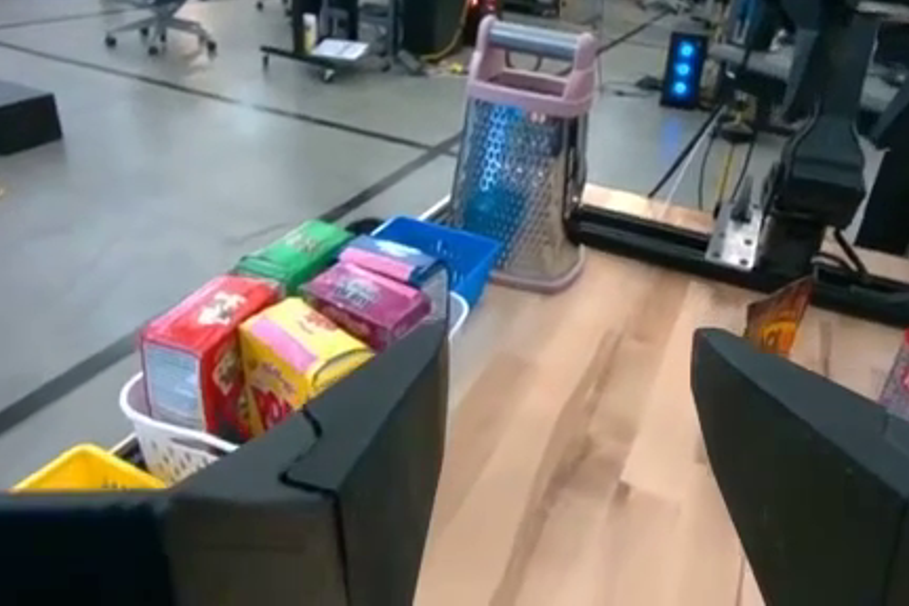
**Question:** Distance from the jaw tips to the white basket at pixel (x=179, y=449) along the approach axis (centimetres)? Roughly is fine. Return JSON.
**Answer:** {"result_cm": 20}

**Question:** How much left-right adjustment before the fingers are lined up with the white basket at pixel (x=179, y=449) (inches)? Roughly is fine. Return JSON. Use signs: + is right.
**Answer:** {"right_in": -7}

